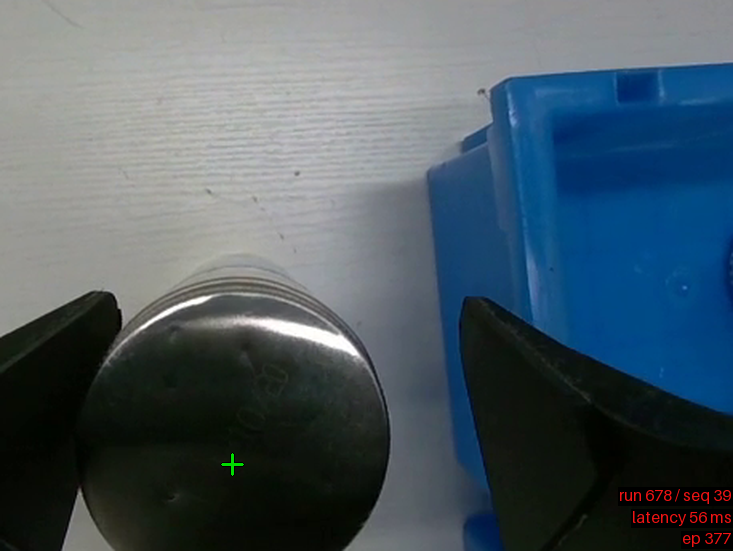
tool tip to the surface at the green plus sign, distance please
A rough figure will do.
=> 45 millimeters.
